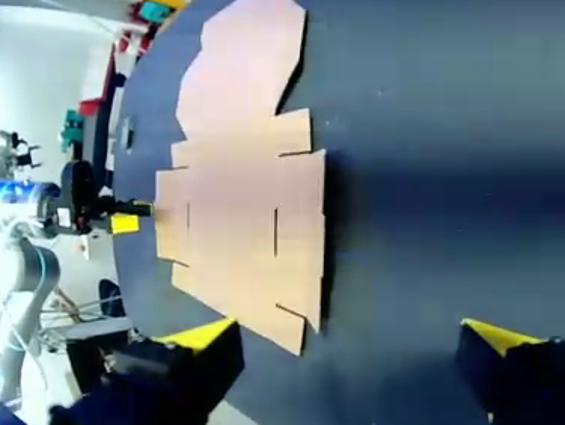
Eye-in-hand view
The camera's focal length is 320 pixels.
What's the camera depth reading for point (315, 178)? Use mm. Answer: 257 mm
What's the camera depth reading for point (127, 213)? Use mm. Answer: 488 mm
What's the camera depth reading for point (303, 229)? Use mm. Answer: 268 mm
